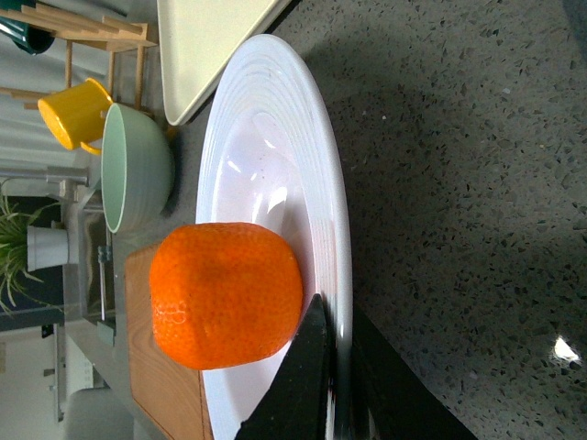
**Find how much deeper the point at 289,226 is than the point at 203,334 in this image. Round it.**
0.05m

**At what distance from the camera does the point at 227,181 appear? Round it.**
0.22m

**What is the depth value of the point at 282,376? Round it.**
0.07m

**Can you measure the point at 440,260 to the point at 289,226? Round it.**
0.08m

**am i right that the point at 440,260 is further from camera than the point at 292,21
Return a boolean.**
false

